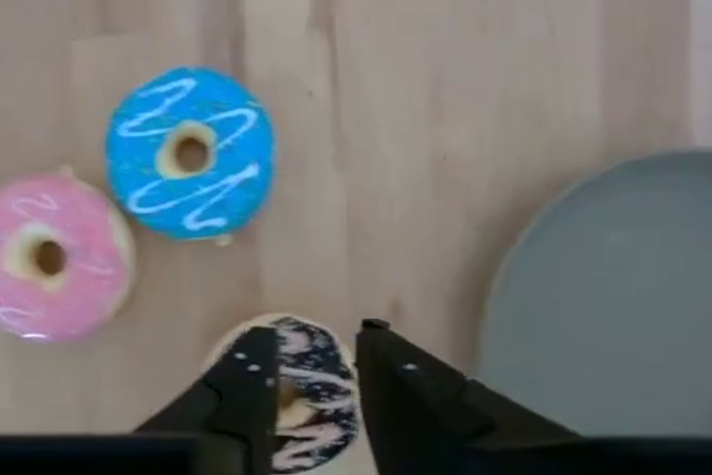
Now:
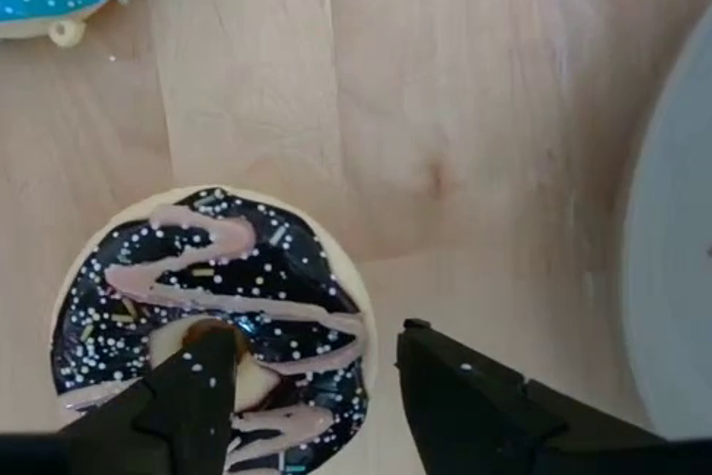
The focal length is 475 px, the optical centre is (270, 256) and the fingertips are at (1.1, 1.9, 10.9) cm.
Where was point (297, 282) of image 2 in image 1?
[327, 364]
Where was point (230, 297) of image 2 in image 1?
[295, 369]
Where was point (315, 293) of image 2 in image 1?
[335, 369]
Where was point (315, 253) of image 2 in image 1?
[335, 350]
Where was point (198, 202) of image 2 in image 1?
[282, 323]
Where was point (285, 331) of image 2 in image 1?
[321, 387]
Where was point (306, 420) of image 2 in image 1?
[329, 431]
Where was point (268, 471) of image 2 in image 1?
[308, 458]
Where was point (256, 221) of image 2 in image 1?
[310, 334]
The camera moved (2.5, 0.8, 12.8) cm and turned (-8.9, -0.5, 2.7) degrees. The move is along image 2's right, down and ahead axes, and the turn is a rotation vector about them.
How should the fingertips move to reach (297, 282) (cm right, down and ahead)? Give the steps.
In image 1: (327, 364)
Lens distortion: small
With the camera's turn undone = (327, 364) rotated by (8.9, 0.5, -2.7) degrees = (333, 286)
Disparity in x = 333 - 297 = 36 px
Pixels from centre = 333 - 270 = 63 px
Depth = (focal length × move right - pixels from centre × move ahead) / disparity = (475 × 2.5 - 63 × 12.8) / 36 = (1187.5 - 806.4) / 36 = 381.1 / 36 = 10.6 cm
Right of the camera = (x - centre x) × depth / focal length = (297 - 270) × 10.6 / 475 = 0.6 cm
Down from the camera = (y - centre y) × depth / focal length = (282 - 256) × 10.6 / 475 = 0.6 cm
From the fingertips = (right, down, depth) - fingertips = (0.6, 0.6, 10.6) - (1.1, 1.9, 10.9) = (-0.5, -1.3, -0.3) cm
Between the fingers? maybe
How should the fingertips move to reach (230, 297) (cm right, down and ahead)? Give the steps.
In image 1: (295, 369)
Lens distortion: small
With the camera's turn undone = (295, 369) rotated by (8.9, 0.5, -2.7) degrees = (302, 292)
Disparity in x = 302 - 230 = 72 px
Pixels from centre = 302 - 270 = 32 px
Depth = (focal length × move right - pixels from centre × move ahead) / disparity = (475 × 2.5 - 32 × 12.8) / 72 = (1187.5 - 409.6) / 72 = 777.9 / 72 = 10.8 cm
Right of the camera = (x - centre x) × depth / focal length = (230 - 270) × 10.8 / 475 = -0.9 cm
Down from the camera = (y - centre y) × depth / focal length = (297 - 256) × 10.8 / 475 = 0.9 cm
From the fingertips = (right, down, depth) - fingertips = (-0.9, 0.9, 10.8) - (1.1, 1.9, 10.9) = (-2.0, -1.0, -0.1) cm
Between the fingers? yes
